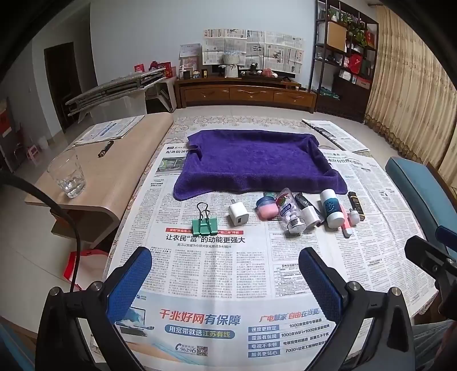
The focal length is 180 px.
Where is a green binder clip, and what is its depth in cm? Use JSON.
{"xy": [203, 226], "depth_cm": 28.6}
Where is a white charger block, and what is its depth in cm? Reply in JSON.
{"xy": [238, 213], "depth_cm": 28.7}
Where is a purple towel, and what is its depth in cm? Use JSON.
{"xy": [238, 161], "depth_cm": 42.3}
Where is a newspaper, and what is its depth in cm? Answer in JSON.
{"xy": [227, 300], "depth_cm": 21.3}
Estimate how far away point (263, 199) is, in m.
0.32
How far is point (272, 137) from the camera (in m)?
0.48
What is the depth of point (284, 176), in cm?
33.5
